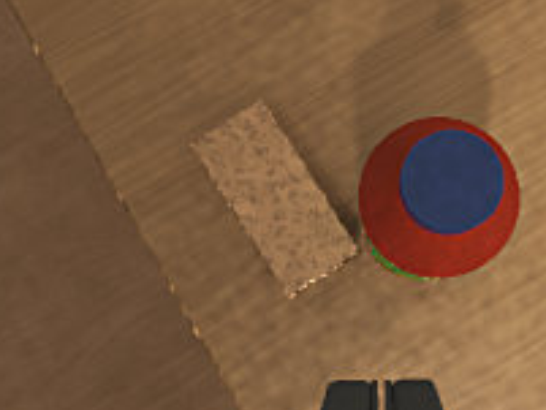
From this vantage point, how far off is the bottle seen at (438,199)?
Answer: ~205 millimeters.
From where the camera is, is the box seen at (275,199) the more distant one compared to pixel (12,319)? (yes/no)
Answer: No.
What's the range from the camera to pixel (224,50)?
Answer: ~349 millimeters.
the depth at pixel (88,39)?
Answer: ~358 millimeters.
